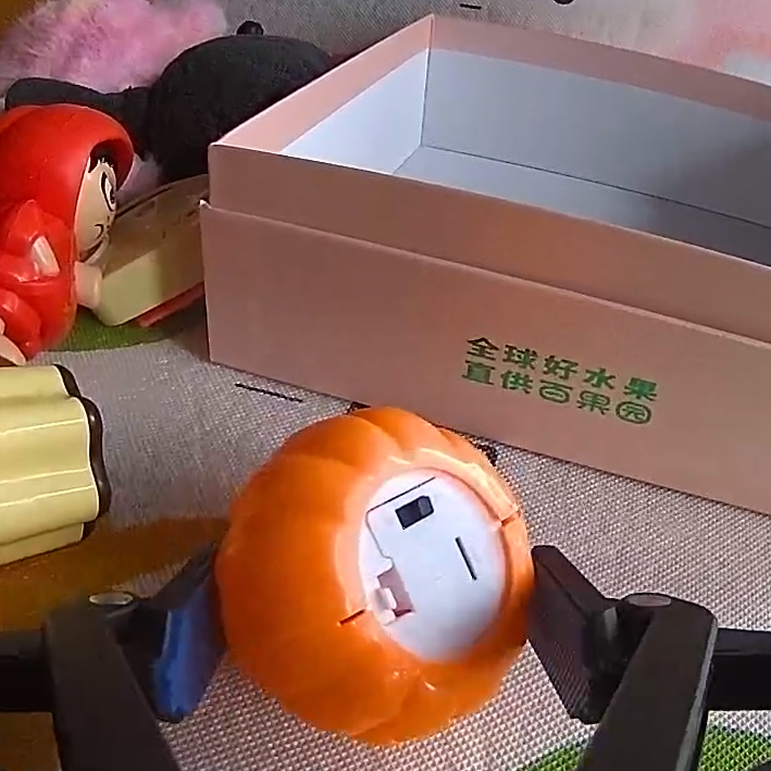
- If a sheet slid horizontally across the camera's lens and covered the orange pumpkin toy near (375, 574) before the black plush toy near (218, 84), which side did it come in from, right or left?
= right
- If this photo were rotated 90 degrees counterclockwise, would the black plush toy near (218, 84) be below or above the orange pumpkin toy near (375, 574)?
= below
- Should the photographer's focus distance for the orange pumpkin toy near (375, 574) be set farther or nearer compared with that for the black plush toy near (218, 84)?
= nearer
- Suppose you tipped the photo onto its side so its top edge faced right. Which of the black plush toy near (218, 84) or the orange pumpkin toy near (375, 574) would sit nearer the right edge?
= the black plush toy
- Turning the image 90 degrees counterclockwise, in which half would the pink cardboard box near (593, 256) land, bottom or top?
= top
